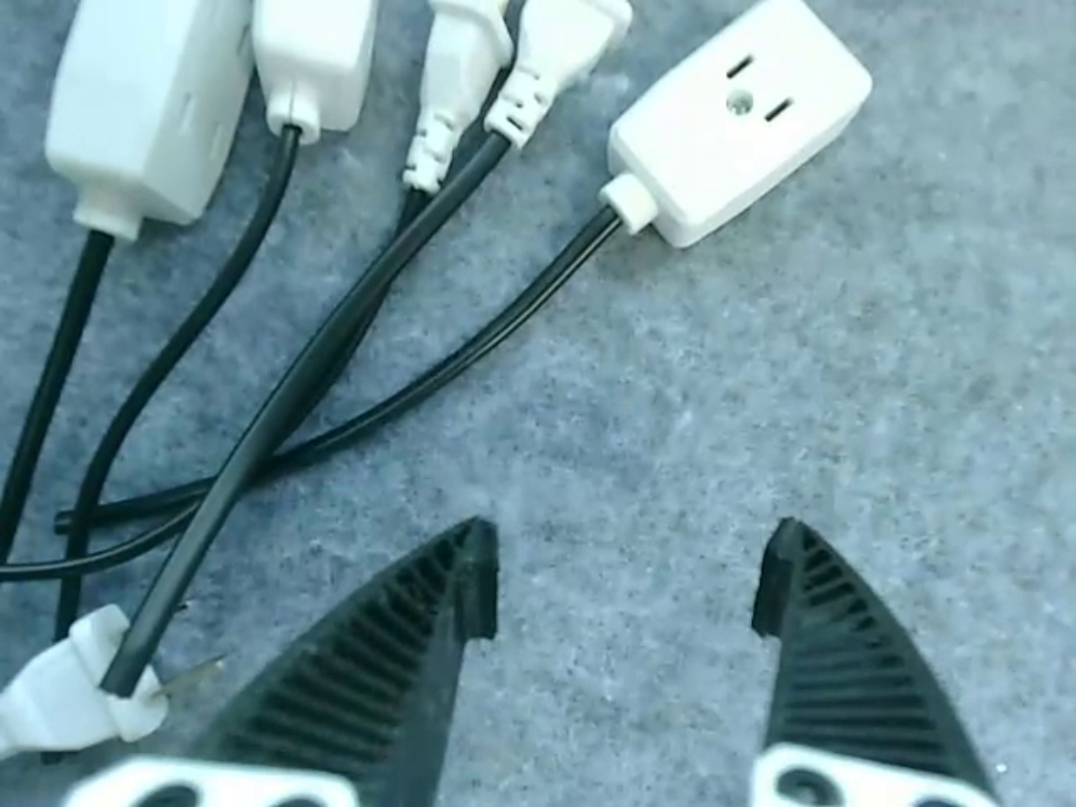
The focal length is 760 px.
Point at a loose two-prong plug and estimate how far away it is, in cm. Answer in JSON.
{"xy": [562, 44], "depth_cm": 16.0}
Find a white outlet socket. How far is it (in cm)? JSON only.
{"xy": [742, 120], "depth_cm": 14.7}
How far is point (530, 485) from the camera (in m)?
0.16
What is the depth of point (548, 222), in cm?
16.6
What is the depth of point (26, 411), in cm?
15.4
